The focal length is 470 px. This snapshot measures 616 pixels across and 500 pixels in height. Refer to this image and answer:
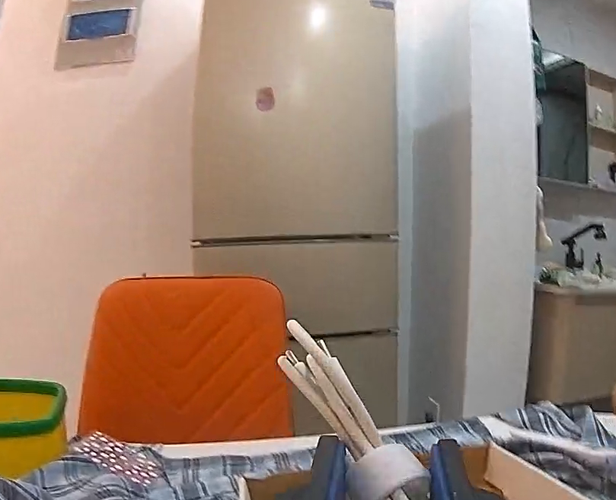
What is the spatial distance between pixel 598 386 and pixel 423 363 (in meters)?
0.672

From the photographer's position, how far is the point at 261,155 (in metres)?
1.137

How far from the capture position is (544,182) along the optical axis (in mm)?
1828

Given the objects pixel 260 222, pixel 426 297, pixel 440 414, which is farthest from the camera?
pixel 426 297

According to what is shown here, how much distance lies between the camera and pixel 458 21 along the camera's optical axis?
1369 millimetres

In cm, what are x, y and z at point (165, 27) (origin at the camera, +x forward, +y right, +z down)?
(157.2, -55.5, -85.1)

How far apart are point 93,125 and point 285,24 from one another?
0.827 meters

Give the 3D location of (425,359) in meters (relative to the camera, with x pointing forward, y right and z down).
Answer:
(1.616, 0.421, 0.392)

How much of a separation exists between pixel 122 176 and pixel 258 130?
689 mm

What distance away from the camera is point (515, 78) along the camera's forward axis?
132.8cm

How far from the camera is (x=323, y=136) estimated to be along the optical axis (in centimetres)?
116.1

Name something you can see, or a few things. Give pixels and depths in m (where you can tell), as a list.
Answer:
- orange chair [186, 356]: 0.708 m
- yellow bin [2, 425]: 0.335 m
- bundled white cable [384, 478]

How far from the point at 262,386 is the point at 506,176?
3.385 feet

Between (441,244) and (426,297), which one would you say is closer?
(441,244)

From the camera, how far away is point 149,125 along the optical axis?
157.9cm

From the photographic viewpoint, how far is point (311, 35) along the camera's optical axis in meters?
1.148

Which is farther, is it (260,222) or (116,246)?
(116,246)

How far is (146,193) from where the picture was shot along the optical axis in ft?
5.207
